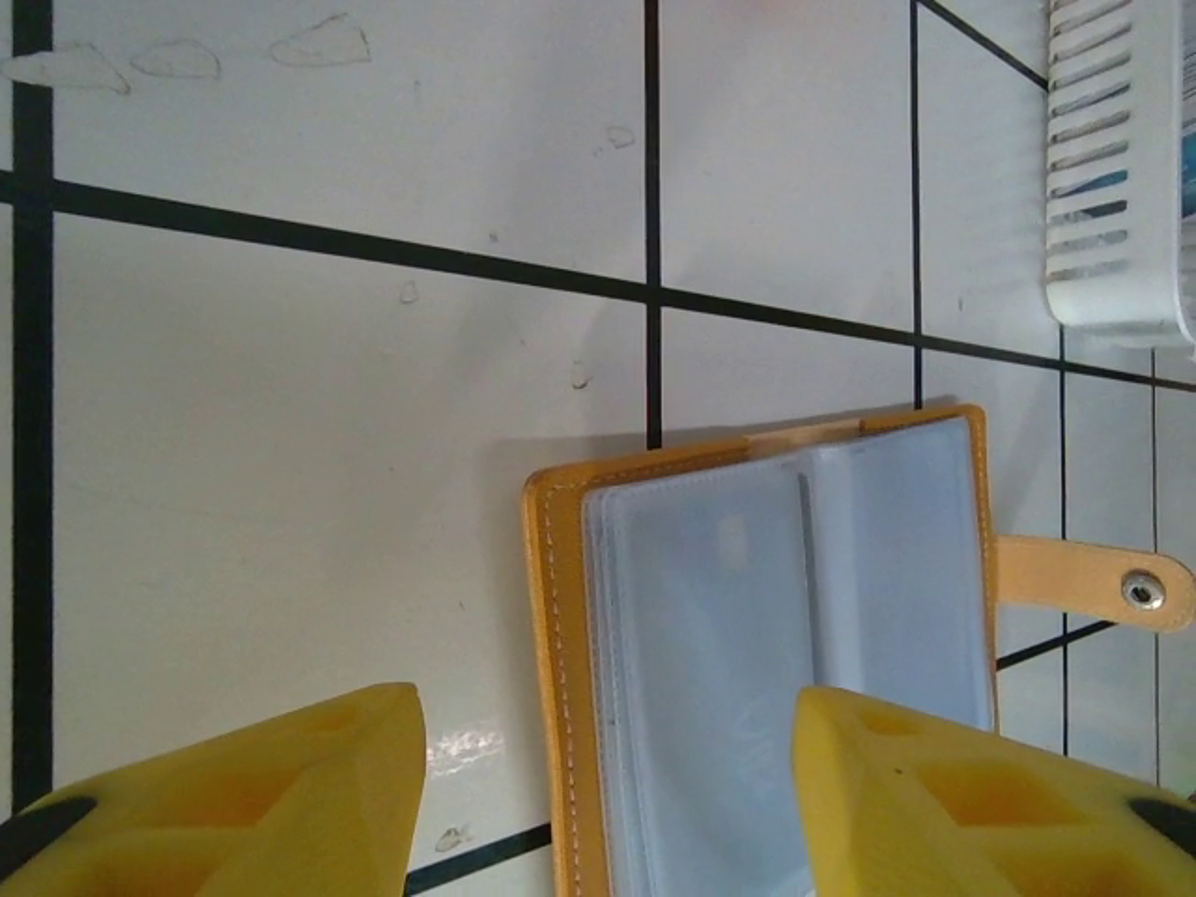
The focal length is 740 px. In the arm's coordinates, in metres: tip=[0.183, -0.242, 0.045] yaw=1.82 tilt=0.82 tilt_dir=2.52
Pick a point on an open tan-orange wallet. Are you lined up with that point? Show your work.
Open tan-orange wallet: at (748, 619)
Going straight down, the gripper lands at: (464, 664)
Gap right in the picture ≈ 0.058 m
Gap up in the picture ≈ 0.002 m
Picture right, in the arm's axes = (cos(yaw), sin(yaw)) = (cos(1.82), sin(1.82)) = (-0.247, 0.969)
Picture up, in the arm's axes = (-sin(yaw), cos(yaw)) = (-0.969, -0.247)
Move = gap right × picture right + gap up × picture up = 0.058 × (-0.247, 0.969) + 0.002 × (-0.969, -0.247) = (-0.016, 0.056) m
Goal = tip + move = (0.183, -0.242) + (-0.016, 0.056) = (0.167, -0.186) m
Length of the move = √((-0.016)² + 0.056²) = 0.058 m
Lined up (within 0.02 m)? 0.058 ≥ 0.02, so no
